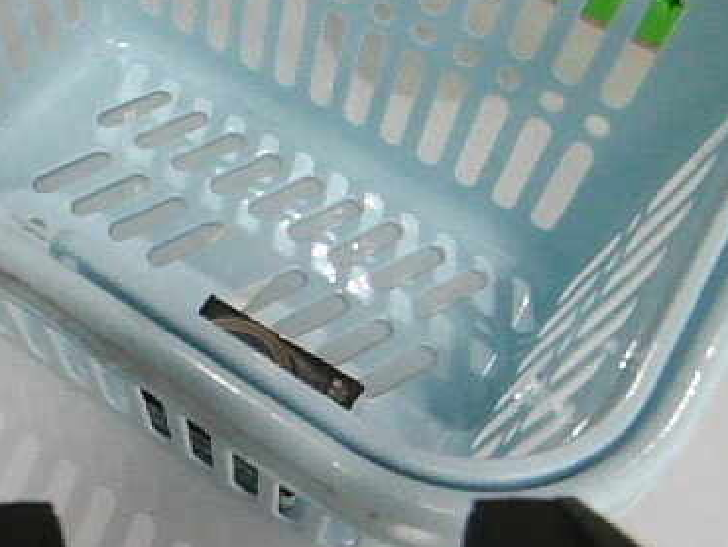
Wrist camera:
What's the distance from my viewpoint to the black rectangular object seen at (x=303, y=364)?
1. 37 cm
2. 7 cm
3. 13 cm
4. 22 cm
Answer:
1
